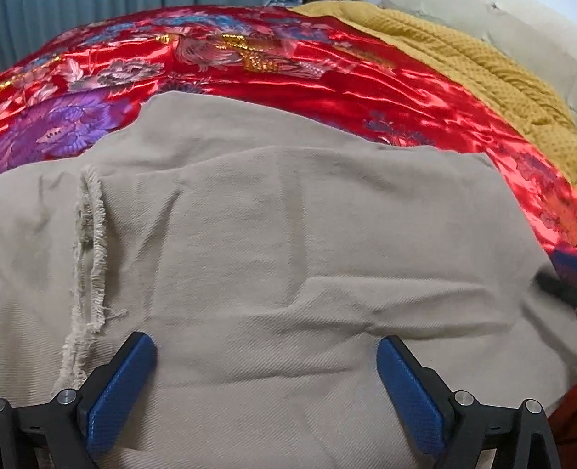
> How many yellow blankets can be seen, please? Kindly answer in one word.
One
> Which is further off, the frayed hem at pixel <90, 249> or the red satin bedspread at pixel <221, 75>?
the red satin bedspread
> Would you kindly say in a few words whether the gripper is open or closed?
The gripper is open
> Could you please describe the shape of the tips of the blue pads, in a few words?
Rounded, blunt tips
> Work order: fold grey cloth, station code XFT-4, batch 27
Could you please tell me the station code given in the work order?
The station code is XFT-4.
> At what distance from the camera does the surface at <346, 452> appear?
around 7.3 cm
> farther from camera: the mustard-yellow blanket at pixel <473, 70> than the surface at <428, 305>? Yes or no?
yes
